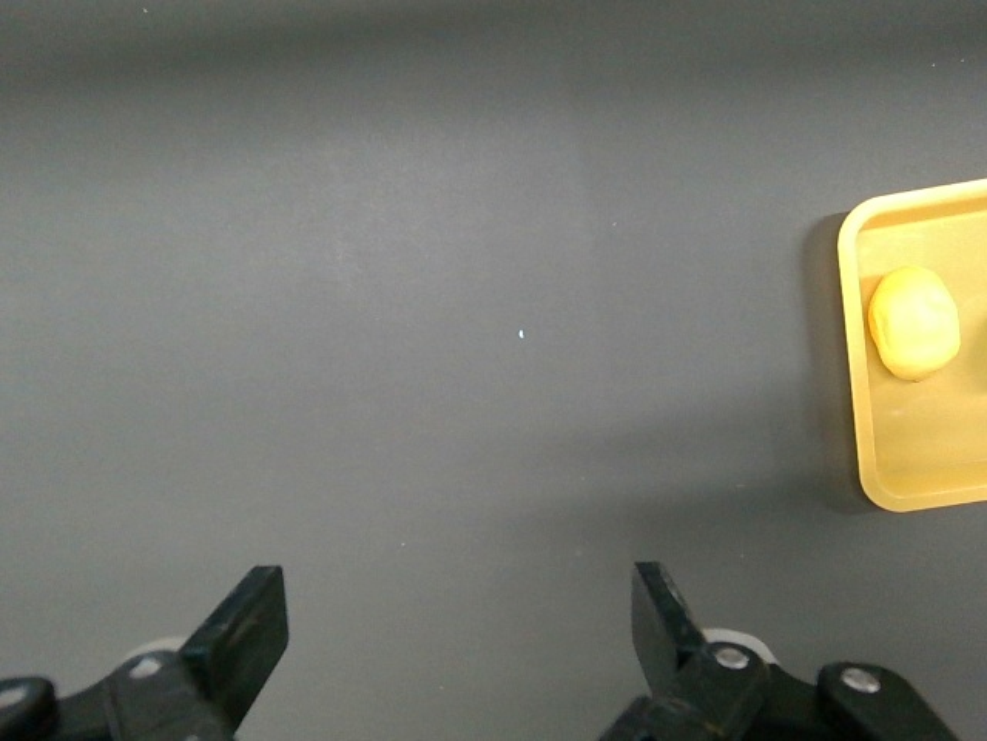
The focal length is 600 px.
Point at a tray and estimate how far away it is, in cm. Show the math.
Pixel: (919, 431)
Endpoints: (912, 192), (912, 510)
Apparent size = 510 - 192 = 318 px
True size ≈ 26.2 cm
Distance from the camera = focal length × true size / apparent size = 600 × 26.2 / 318 = 49.4 cm
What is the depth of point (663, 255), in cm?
51.1
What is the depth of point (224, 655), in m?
0.118
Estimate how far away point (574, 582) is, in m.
0.546
